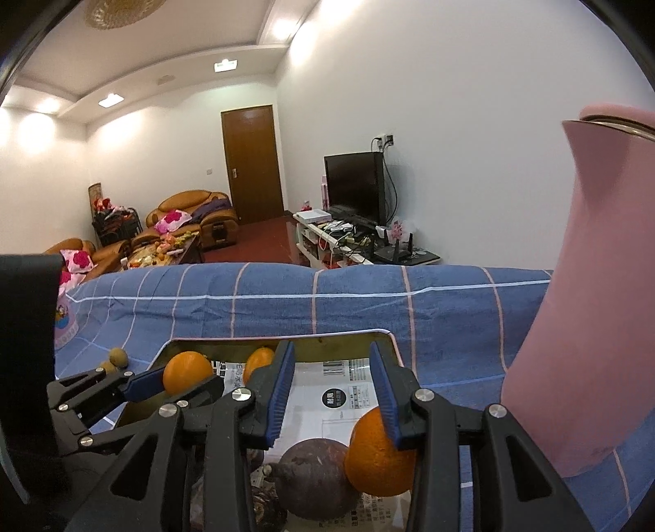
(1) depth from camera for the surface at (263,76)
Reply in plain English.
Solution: The distance from the camera to the surface at (263,76) is 3.179 meters.
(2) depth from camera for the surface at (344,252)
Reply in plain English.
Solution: The distance from the camera to the surface at (344,252) is 1.407 meters.
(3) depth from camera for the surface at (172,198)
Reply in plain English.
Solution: The distance from the camera to the surface at (172,198) is 3.206 meters.
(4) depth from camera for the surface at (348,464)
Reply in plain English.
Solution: The distance from the camera to the surface at (348,464) is 0.090 meters.
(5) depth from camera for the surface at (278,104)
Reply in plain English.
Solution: The distance from the camera to the surface at (278,104) is 3.415 meters.
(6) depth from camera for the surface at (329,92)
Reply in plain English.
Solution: The distance from the camera to the surface at (329,92) is 1.817 meters.
